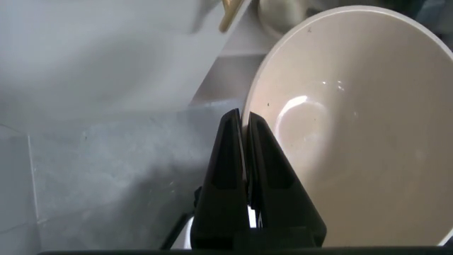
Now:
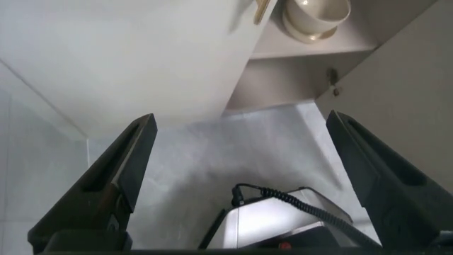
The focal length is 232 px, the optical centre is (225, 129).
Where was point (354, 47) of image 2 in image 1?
hidden
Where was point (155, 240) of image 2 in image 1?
[113, 239]
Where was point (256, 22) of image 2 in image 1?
[222, 30]
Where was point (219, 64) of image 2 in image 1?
[179, 65]
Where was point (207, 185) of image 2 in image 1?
[170, 180]
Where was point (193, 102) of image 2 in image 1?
[152, 98]
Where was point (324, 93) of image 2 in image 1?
hidden
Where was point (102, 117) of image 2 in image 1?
[38, 115]
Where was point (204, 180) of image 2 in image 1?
[167, 174]
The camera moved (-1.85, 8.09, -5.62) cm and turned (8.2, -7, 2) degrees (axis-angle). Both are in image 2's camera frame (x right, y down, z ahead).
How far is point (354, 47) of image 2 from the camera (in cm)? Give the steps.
Same point in image 1: hidden, so can't triangulate
Depth by eye ≈ 59.0 cm
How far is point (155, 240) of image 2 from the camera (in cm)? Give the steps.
Same point in image 1: (113, 239)
Lens distortion: small
With the camera's turn undone = (113, 239) rotated by (-8.2, 7, -2) degrees = (143, 279)
Disparity in y = 279 - 240 = 39 px
Pixels from centre = 279 - 129 = 150 px
Depth = (focal length · move down - pixels from centre · move ahead) / disparity = (232 · 8.09 - 150 · (-5.62)) / 39 = (1876.88 - (-843)) / 39 = 2719.88 / 39 = 69.7 cm
